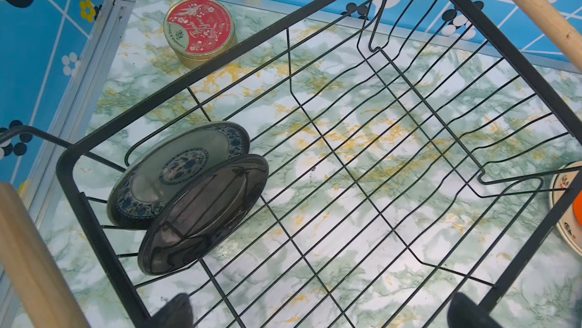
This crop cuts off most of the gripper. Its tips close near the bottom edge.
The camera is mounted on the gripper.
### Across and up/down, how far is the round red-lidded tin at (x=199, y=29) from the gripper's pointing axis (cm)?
The gripper should go 17.0 centimeters to the left and 7.1 centimeters up.

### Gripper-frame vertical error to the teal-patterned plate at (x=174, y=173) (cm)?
For the arm to point straight at the teal-patterned plate at (x=174, y=173), its up/down shift in the tool frame is 5.4 centimeters down.

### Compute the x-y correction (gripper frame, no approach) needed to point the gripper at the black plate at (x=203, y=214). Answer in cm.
Aligning the claw with the black plate at (x=203, y=214) in the gripper frame takes 12.0 centimeters to the left and 8.9 centimeters down.

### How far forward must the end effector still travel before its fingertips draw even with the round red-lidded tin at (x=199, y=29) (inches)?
I'd say 14.2 inches.

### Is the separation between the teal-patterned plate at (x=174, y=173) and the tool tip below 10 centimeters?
No

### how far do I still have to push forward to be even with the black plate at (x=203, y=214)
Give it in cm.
The black plate at (x=203, y=214): 16.4 centimeters.

